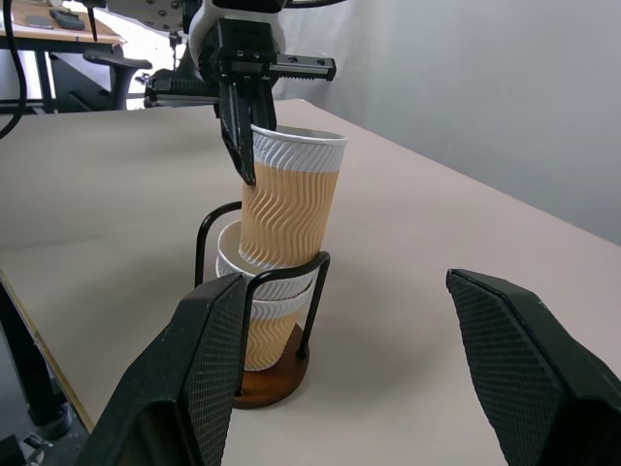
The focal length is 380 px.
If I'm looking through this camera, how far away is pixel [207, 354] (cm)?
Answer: About 7.1 centimetres.
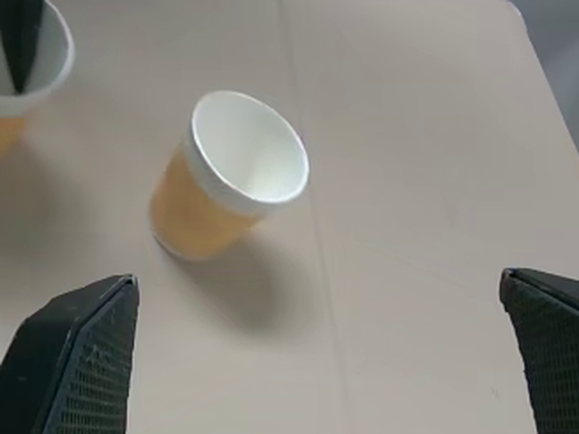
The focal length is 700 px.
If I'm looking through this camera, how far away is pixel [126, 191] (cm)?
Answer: About 41.3 centimetres.
